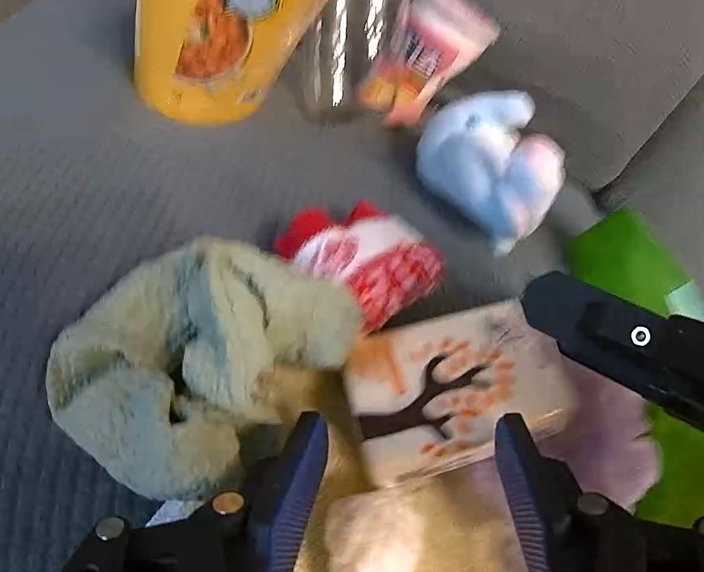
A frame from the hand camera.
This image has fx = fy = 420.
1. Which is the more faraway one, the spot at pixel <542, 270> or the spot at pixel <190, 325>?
The spot at pixel <542, 270>.
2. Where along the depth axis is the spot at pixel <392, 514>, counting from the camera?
Approx. 11.4 centimetres.
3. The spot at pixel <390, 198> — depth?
Approx. 25.1 centimetres.
